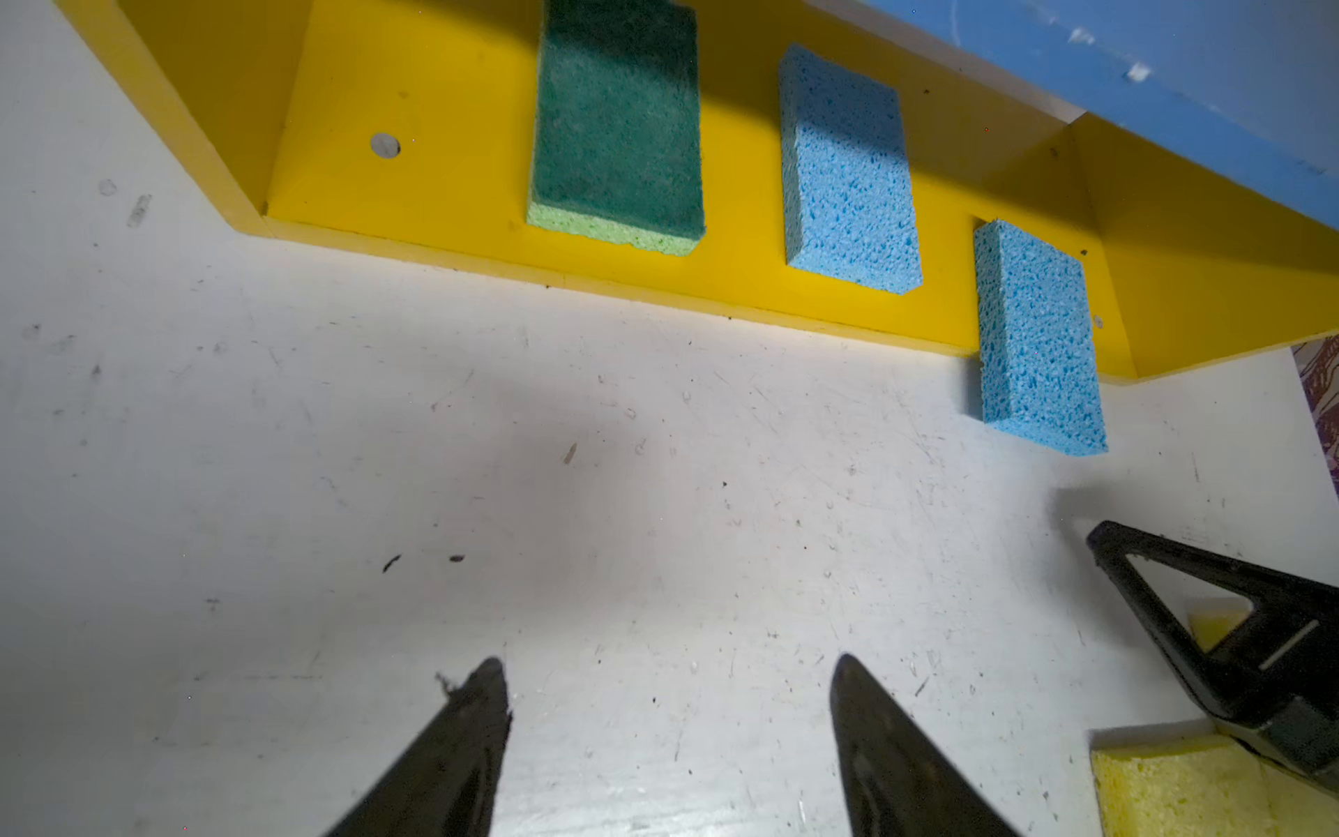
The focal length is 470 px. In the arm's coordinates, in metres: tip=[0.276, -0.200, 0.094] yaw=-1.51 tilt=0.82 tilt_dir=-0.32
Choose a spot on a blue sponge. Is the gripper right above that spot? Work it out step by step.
Blue sponge: at (1039, 361)
Spot straight below the gripper: (574, 625)
Error right in the picture: about 0.246 m
Error up in the picture: about 0.117 m
Picture right, in the arm's axes = (cos(yaw), sin(yaw)) = (cos(-1.51), sin(-1.51)) = (0.061, -0.998)
Picture up, in the arm's axes = (-sin(yaw), cos(yaw)) = (0.998, 0.061)
Move = error right * picture right + error up * picture up = 0.246 * (0.061, -0.998) + 0.117 * (0.998, 0.061) = (0.132, -0.238) m
Goal = tip + move = (0.276, -0.200) + (0.132, -0.238) = (0.408, -0.438) m
Length of the move = sqrt(0.132^2 + (-0.238)^2) = 0.272 m
Lined up (within 0.02 m)? 0.272 >= 0.02, so no
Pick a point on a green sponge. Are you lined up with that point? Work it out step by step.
Green sponge: at (616, 169)
Spot straight below the gripper: (574, 625)
Error right in the picture: about 0.002 m
Error up in the picture: about 0.159 m
Picture right, in the arm's axes = (cos(yaw), sin(yaw)) = (cos(-1.51), sin(-1.51)) = (0.061, -0.998)
Picture up, in the arm's axes = (-sin(yaw), cos(yaw)) = (0.998, 0.061)
Move = error right * picture right + error up * picture up = 0.002 * (0.061, -0.998) + 0.159 * (0.998, 0.061) = (0.159, 0.008) m
Goal = tip + move = (0.276, -0.200) + (0.159, 0.008) = (0.435, -0.192) m
Length of the move = sqrt(0.159^2 + 0.008^2) = 0.159 m
Lined up (within 0.02 m)? 0.159 >= 0.02, so no
